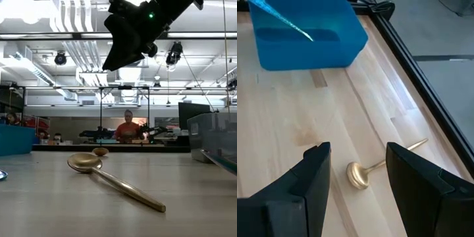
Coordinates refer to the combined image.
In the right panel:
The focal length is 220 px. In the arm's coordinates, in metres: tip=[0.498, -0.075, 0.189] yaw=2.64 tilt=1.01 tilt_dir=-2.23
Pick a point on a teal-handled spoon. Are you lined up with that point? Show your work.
Teal-handled spoon: pixel (279, 16)
Going straight down, the gripper lands at: (313, 221)
Offset right in the picture ≈ -0.095 m
Offset up in the picture ≈ 0.307 m
Picture right, in the arm's axes = (cos(yaw), sin(yaw)) = (cos(2.64), sin(2.64)) = (-0.877, 0.481)
Picture up, in the arm's axes = (-sin(yaw), cos(yaw)) = (-0.481, -0.877)
Move = offset right × picture right + offset up × picture up = -0.095 × (-0.877, 0.481) + 0.307 × (-0.481, -0.877) = (-0.064, -0.315) m
Goal = tip + move = (0.498, -0.075) + (-0.064, -0.315) = (0.434, -0.390) m
Distance to move = √((-0.064)² + (-0.315)²) = 0.321 m
Lined up (within 0.02 m)? 0.321 ≥ 0.02, so no
